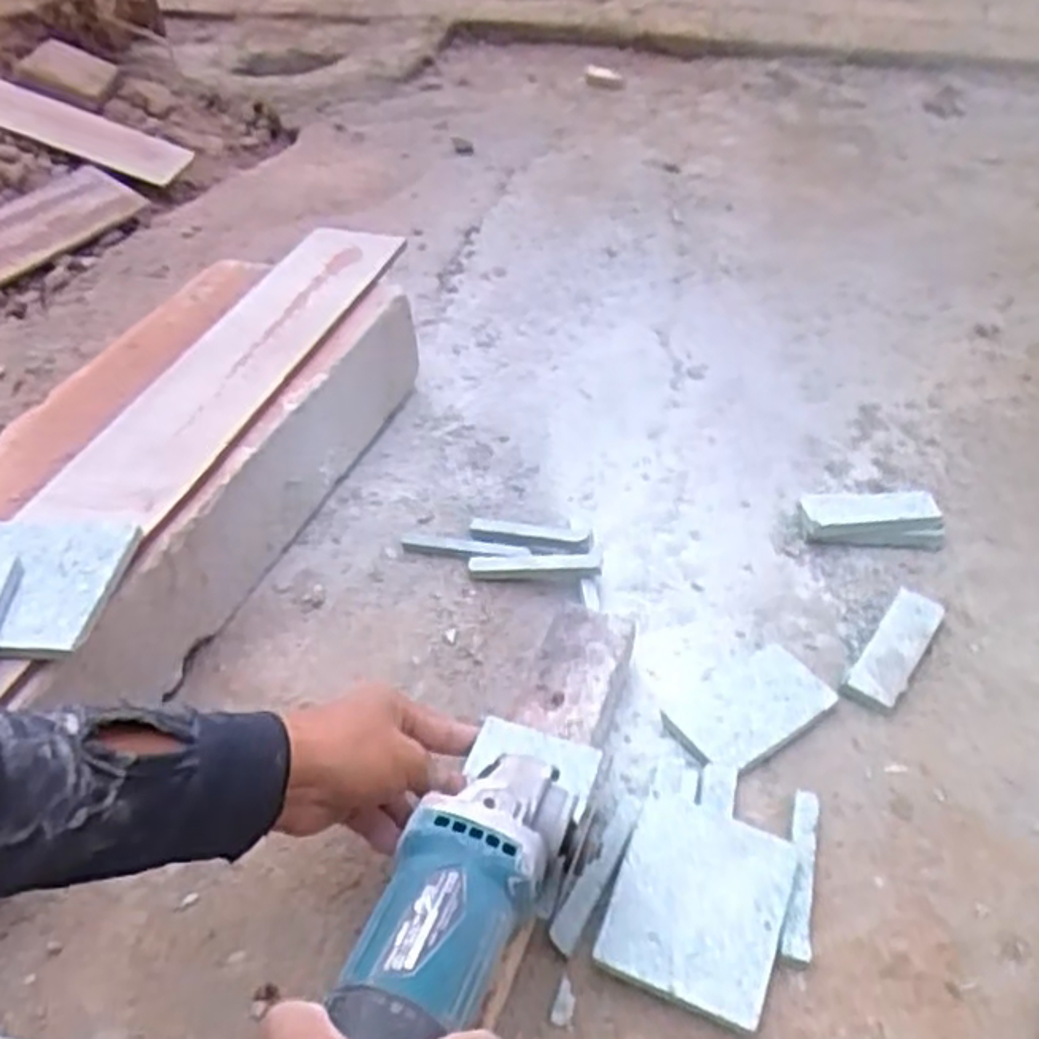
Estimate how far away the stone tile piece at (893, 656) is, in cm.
65.3
